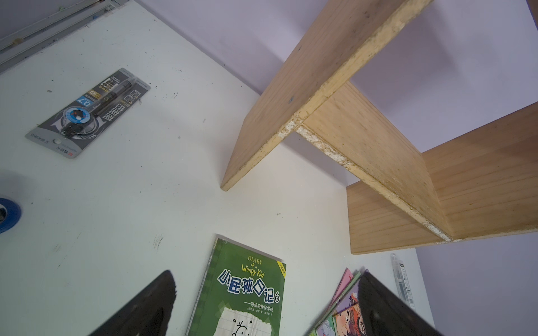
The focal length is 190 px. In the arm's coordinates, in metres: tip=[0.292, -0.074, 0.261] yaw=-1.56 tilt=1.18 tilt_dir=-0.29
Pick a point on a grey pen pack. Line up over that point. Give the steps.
Grey pen pack: at (66, 133)
Going straight down, the gripper lands at: (163, 301)
Offset right in the picture ≈ -0.183 m
Offset up in the picture ≈ 0.181 m
Picture right, in the arm's axes = (cos(yaw), sin(yaw)) = (cos(-1.56), sin(-1.56)) = (0.011, -1.000)
Picture up, in the arm's axes = (-sin(yaw), cos(yaw)) = (1.000, 0.011)
Move = offset right · picture right + offset up · picture up = -0.183 · (0.011, -1.000) + 0.181 · (1.000, 0.011) = (0.179, 0.185) m
New position = tip + move = (0.292, -0.074) + (0.179, 0.185) = (0.471, 0.111) m
Distance to move = √(0.179² + 0.185²) = 0.257 m
Lined up to begin with (within 0.02 m)? 0.257 ≥ 0.02, so no
